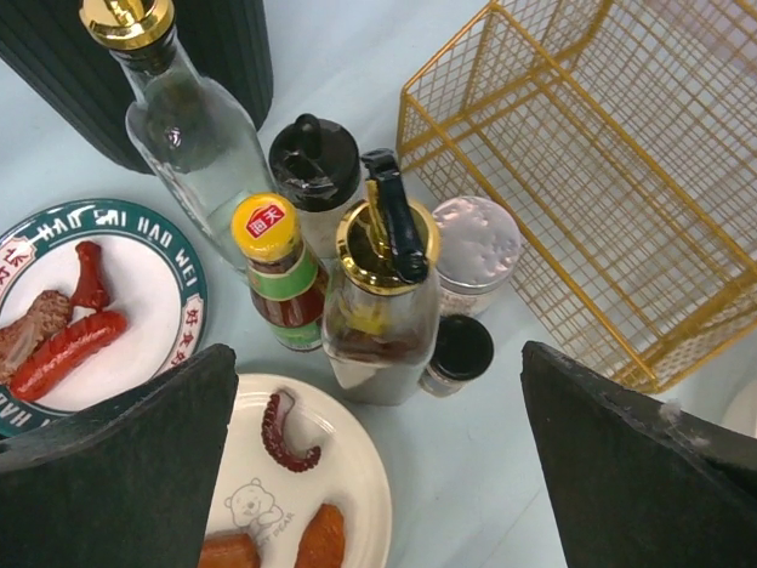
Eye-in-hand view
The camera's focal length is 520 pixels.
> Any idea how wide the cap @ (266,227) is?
0.032 m
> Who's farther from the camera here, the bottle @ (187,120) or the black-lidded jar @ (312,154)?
the black-lidded jar
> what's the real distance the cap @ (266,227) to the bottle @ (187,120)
0.065 m
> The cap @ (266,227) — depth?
0.251 m
